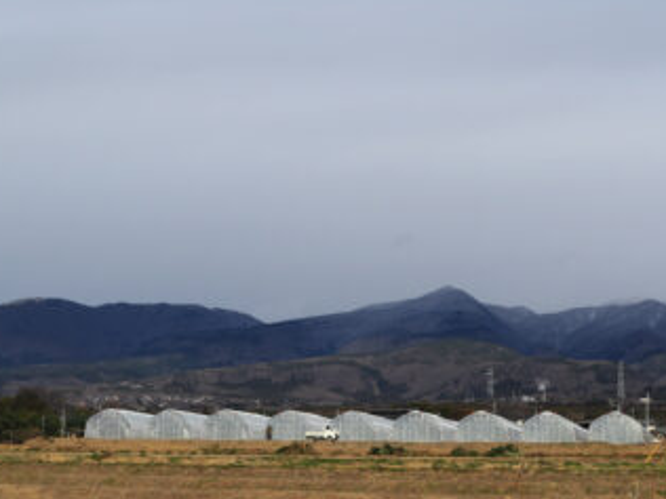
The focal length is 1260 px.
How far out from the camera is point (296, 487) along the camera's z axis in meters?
74.3

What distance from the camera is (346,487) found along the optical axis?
7576 cm

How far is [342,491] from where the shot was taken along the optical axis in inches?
2767

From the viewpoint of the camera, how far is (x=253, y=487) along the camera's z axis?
7289 centimetres

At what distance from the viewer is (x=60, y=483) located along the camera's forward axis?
7937 cm

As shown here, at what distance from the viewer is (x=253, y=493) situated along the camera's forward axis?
66131 mm

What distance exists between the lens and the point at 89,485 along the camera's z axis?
7647cm

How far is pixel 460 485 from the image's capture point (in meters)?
75.9

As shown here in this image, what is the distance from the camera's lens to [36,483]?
81.3m
